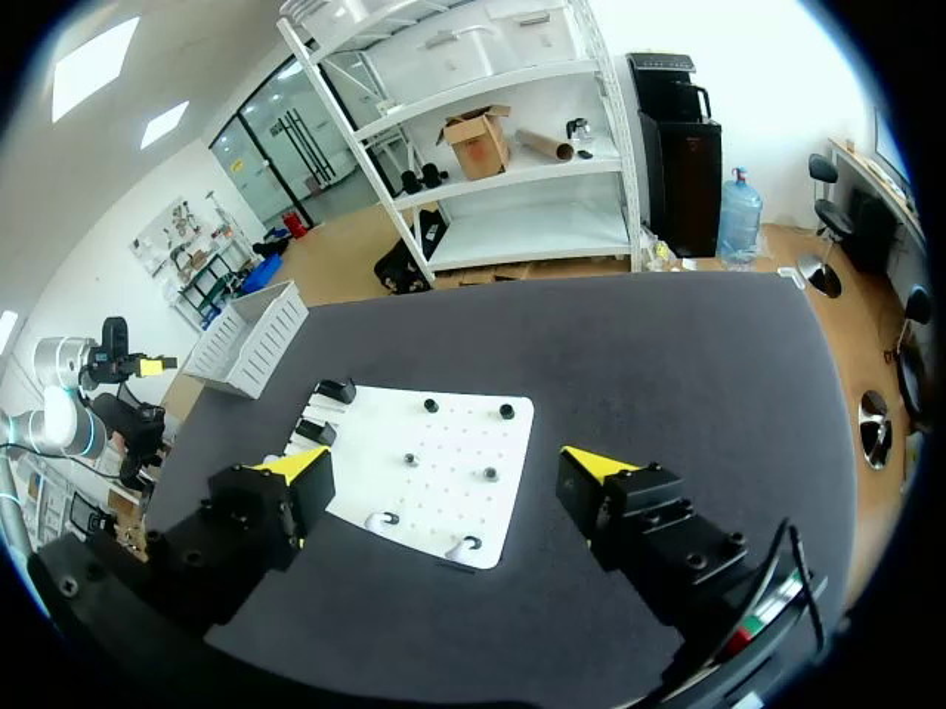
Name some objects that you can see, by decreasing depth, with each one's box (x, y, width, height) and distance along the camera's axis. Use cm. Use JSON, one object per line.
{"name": "white metal shelf", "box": [429, 204, 202, 68], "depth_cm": 152.4}
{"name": "white metal shelf", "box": [395, 139, 226, 71], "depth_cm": 112.4}
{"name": "cardboard box", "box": [436, 105, 75, 75], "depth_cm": 105.6}
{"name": "cardboard tube", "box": [516, 130, 58, 31], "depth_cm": 104.3}
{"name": "white plastic basket", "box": [183, 281, 126, 118], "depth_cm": 68.8}
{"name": "black plastic clip", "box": [315, 378, 41, 27], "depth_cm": 35.6}
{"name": "black plastic clip", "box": [296, 419, 41, 27], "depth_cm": 31.0}
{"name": "white pegboard", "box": [303, 386, 231, 183], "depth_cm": 26.9}
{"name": "white hook", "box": [364, 511, 35, 25], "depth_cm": 22.6}
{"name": "white hook", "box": [445, 536, 37, 30], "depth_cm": 21.4}

